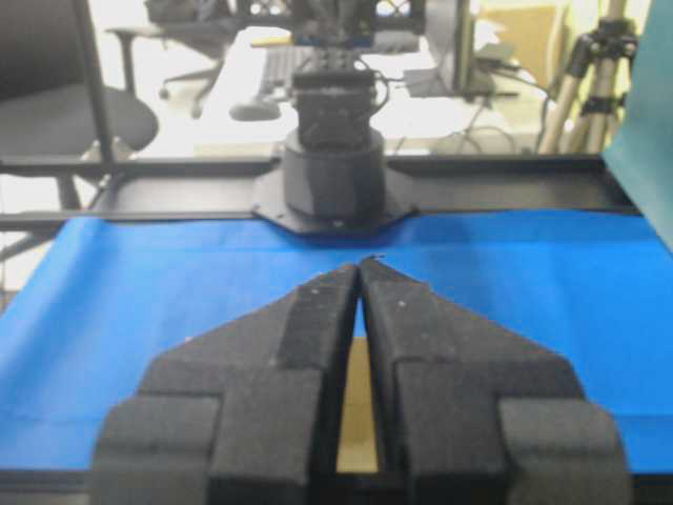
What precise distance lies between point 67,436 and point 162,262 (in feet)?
0.821

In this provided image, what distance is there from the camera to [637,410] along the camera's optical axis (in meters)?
0.524

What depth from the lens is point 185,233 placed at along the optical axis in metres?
0.779

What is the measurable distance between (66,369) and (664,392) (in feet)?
1.601

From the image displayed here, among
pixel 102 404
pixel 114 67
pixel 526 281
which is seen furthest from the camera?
pixel 114 67

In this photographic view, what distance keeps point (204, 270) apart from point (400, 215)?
0.236m

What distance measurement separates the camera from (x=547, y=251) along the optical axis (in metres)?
0.735

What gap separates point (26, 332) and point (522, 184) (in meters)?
0.615

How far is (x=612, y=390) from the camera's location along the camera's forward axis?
54.3 centimetres

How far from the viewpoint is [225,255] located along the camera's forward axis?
2.415 feet

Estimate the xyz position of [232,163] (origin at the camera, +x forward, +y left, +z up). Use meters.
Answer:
(0.929, 0.135, 0.134)

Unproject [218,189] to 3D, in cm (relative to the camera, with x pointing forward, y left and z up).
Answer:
(89.0, 14.9, 9.4)

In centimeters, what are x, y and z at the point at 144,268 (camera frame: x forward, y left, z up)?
(71.4, 19.6, -0.7)

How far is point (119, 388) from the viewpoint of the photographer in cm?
55.4

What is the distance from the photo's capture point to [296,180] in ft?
2.559

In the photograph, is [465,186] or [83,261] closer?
[83,261]

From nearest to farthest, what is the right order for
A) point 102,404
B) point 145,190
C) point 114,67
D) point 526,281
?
point 102,404 < point 526,281 < point 145,190 < point 114,67

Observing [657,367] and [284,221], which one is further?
[284,221]

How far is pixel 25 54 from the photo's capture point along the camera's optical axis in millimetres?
1759

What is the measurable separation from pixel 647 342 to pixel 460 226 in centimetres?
25.3

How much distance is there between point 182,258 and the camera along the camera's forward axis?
0.730 m

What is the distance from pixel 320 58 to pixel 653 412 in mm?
466
